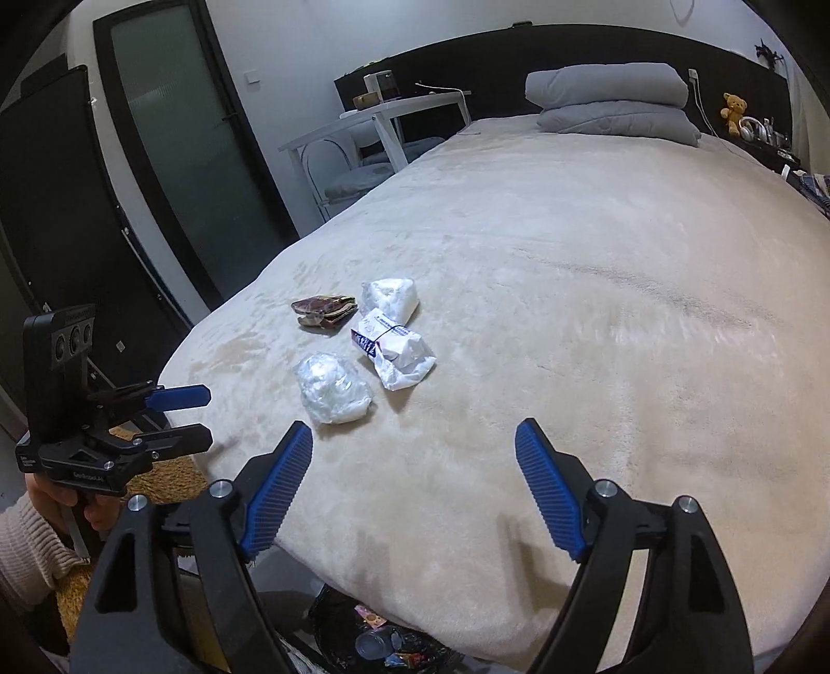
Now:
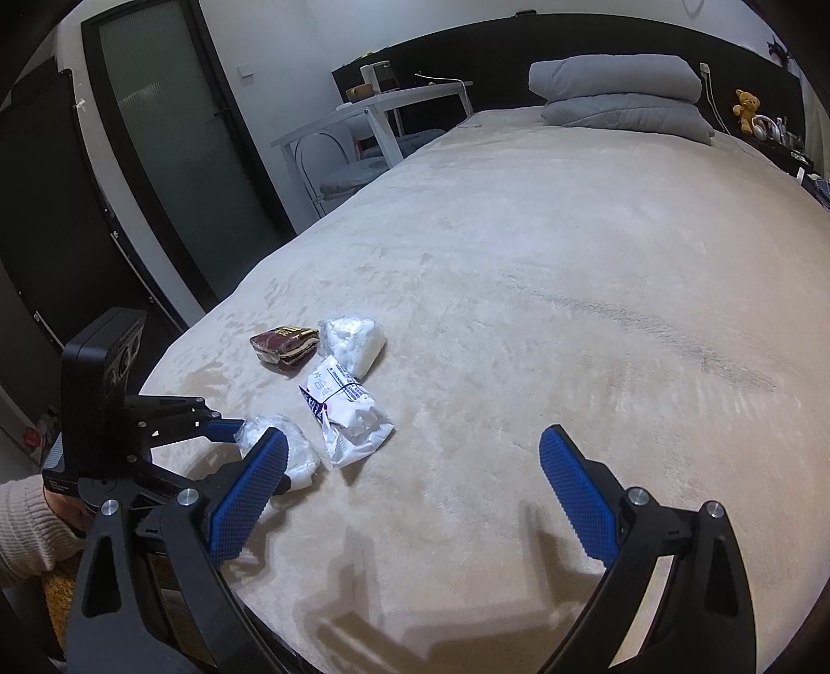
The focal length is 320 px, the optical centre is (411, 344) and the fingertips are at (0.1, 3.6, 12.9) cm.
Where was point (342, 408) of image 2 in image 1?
[395, 340]
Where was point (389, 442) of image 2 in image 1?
[432, 373]
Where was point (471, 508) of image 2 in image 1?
[510, 417]
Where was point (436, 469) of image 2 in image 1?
[475, 390]
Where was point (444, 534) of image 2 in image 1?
[488, 442]
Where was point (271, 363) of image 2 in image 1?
[311, 325]
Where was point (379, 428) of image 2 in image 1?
[424, 360]
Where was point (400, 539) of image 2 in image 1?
[449, 451]
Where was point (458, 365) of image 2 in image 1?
[483, 315]
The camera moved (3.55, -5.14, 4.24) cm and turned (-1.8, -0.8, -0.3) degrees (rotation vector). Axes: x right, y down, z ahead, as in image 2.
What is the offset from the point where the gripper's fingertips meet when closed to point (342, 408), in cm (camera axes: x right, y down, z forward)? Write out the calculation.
Same point in image 1: (395, 340)
Lens distortion: small
Without the rotation = (395, 340) rotated by (1.8, 0.8, 0.3) degrees = (400, 330)
Parallax in y = 330 - 408 = -78 px
Pixels from centre = 330 - 344 = -14 px
Depth = (focal length * move down - pixels from centre * move ahead) / parallax = (320 * (-5.14) - (-14) * 4.24) / (-78) = (-1644.8 - (-59.36)) / (-78) = -1585.44 / (-78) = 20.3 cm
Right of the camera ~ -4.5 cm
Down from the camera ~ 4.2 cm
From the fingertips = (right, down, depth) - fingertips = (-4.5, 4.2, 20.3) - (0.1, 3.6, 12.9) = (-4.6, 0.6, 7.4) cm
Between the fingers? no
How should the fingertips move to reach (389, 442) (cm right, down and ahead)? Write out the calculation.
Same point in image 1: (432, 373)
Lens distortion: small
Without the rotation = (432, 373) rotated by (1.8, 0.8, 0.3) degrees = (436, 363)
Parallax in y = 363 - 442 = -79 px
Pixels from centre = 363 - 344 = 19 px
Depth = (focal length * move down - pixels from centre * move ahead) / parallax = (320 * (-5.14) - 19 * 4.24) / (-79) = (-1644.8 - 80.56) / (-79) = -1725.36 / (-79) = 21.8 cm
Right of the camera ~ -1.5 cm
Down from the camera ~ 6.9 cm
From the fingertips = (right, down, depth) - fingertips = (-1.5, 6.9, 21.8) - (0.1, 3.6, 12.9) = (-1.6, 3.3, 8.9) cm
Between the fingers? no
